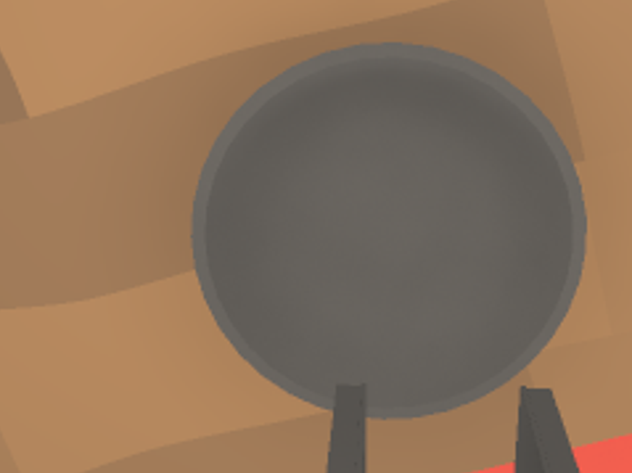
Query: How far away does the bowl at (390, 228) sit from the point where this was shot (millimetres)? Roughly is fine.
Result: Around 225 millimetres
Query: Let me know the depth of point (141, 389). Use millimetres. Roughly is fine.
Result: Around 247 millimetres
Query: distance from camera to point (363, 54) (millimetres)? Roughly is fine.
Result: Around 194 millimetres
